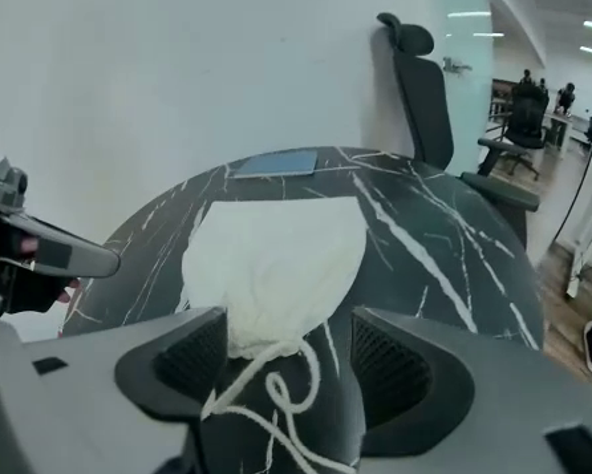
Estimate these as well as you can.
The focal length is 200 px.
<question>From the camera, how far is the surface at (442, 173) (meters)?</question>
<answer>0.386 meters</answer>
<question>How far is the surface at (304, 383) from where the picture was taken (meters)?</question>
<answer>0.157 meters</answer>
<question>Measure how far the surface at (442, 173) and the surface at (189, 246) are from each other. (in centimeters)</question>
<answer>54.2 centimeters</answer>
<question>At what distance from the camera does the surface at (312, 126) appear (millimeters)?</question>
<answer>679 millimeters</answer>
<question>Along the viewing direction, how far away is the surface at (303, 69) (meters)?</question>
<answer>0.542 meters</answer>
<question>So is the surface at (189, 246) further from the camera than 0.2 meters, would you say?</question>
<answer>yes</answer>
